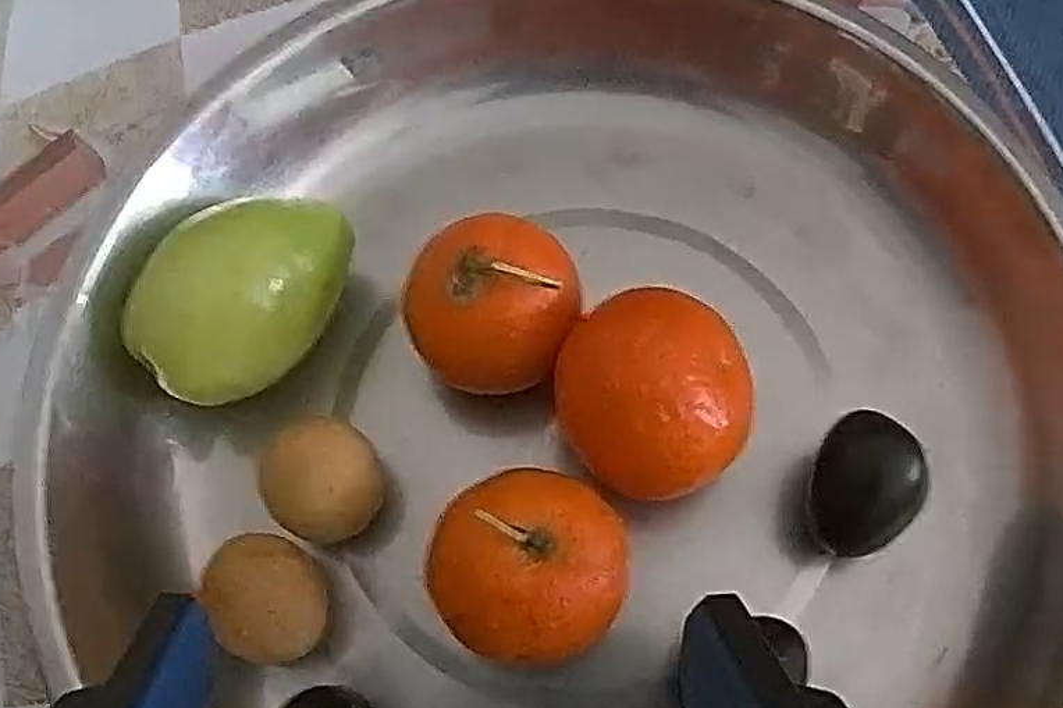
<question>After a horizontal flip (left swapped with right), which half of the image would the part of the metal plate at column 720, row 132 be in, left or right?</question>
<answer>left</answer>
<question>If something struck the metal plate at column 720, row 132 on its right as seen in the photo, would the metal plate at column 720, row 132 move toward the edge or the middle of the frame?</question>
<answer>the middle</answer>
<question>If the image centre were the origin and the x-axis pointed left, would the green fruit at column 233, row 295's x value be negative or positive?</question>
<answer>positive</answer>
